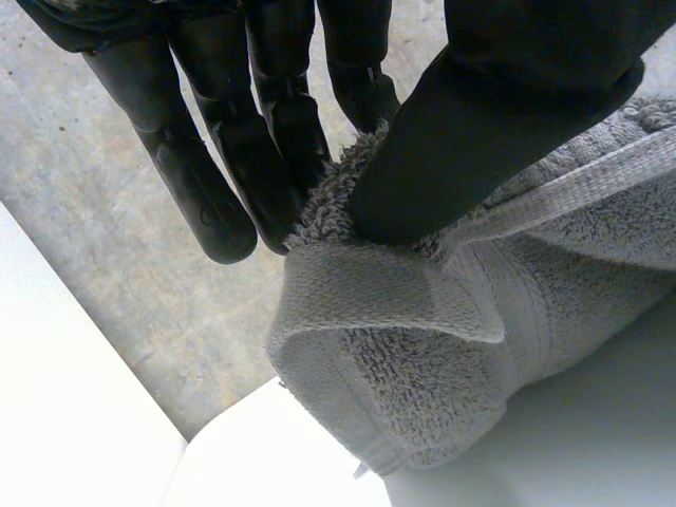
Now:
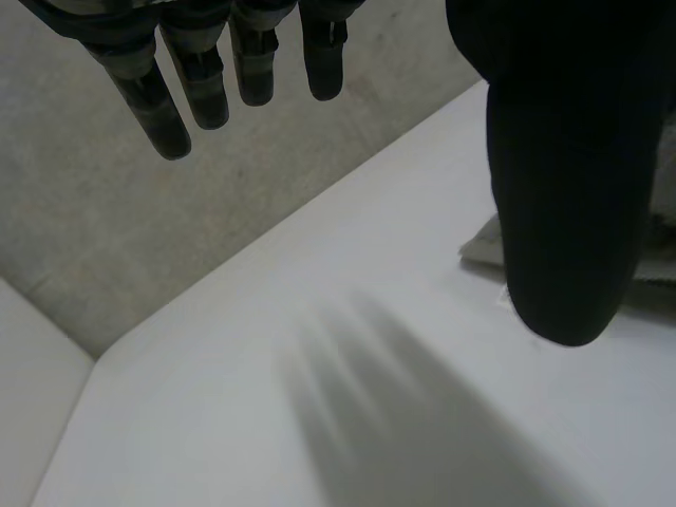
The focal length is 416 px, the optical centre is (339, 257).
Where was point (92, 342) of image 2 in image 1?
[186, 421]
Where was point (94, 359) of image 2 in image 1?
[187, 441]
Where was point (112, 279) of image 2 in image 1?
[212, 356]
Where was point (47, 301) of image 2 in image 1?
[150, 375]
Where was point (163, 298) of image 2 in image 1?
[258, 379]
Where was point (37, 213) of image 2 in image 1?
[154, 288]
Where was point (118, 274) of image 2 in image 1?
[219, 351]
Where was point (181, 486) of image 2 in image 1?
out of view
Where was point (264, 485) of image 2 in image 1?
out of view
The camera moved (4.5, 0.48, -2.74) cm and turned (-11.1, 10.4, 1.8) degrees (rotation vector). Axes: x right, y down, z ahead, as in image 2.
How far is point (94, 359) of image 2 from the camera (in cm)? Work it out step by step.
Match in image 1: (187, 441)
Lens distortion: small
With the camera's turn undone = (187, 441) rotated by (11.1, -10.4, -1.8) degrees = (113, 368)
Parallax in x = 113 − 94 = 19 px
Pixels from centre = 113 − 339 = -226 px
Depth = (focal length × move right − pixels from centre × move ahead) / parallax = (416 × 4.5 − (-226) × (-2.74)) / 19 = (1872 − 619.24) / 19 = 1252.76 / 19 = 65.9 cm
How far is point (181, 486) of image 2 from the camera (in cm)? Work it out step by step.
Match in image 1: out of view, so can't triangulate
Estimated depth ≈ 29.8 cm
